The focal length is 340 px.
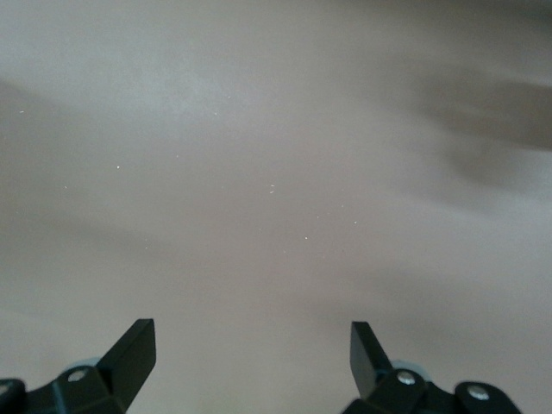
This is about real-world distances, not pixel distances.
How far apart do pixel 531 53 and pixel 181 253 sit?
647 mm

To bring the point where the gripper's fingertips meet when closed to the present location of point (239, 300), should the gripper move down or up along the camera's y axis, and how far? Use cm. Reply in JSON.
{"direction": "down", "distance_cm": 10.3}

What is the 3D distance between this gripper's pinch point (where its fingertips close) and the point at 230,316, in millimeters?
458

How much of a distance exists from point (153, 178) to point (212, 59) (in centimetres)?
22.2

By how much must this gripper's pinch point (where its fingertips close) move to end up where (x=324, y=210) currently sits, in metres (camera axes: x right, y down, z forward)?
(0.089, -0.056, 0.396)

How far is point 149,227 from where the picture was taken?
583 mm

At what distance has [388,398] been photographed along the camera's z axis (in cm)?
9.5

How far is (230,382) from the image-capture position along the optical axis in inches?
24.11

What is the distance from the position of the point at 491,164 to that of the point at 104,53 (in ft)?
2.159

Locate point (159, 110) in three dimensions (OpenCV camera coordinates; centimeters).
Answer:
(-19.9, -16.3, 55.6)

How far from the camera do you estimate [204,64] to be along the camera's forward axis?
541mm

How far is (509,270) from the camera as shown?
0.554 meters

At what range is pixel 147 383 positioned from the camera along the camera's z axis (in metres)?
0.624

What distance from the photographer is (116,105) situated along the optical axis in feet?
1.833

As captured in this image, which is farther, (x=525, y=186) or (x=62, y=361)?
(x=62, y=361)

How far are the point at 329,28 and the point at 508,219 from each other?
42.4cm

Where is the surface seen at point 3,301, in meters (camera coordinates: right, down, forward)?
(-0.513, 0.174, 0.619)

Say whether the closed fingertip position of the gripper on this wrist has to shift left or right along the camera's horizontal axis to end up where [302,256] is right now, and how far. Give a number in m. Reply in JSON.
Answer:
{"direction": "right", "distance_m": 0.052}

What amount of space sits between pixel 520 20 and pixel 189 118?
53.6 cm

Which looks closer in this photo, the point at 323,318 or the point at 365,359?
the point at 365,359

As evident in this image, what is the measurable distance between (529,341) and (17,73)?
0.986 metres

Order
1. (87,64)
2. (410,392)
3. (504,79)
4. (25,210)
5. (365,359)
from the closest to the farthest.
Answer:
(410,392)
(365,359)
(504,79)
(87,64)
(25,210)

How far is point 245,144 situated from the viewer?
55.4 centimetres

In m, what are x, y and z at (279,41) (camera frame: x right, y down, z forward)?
(0.003, -0.265, 0.529)

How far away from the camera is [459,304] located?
566mm

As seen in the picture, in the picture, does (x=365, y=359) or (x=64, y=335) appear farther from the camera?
(x=64, y=335)

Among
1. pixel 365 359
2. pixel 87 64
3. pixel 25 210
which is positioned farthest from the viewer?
pixel 25 210
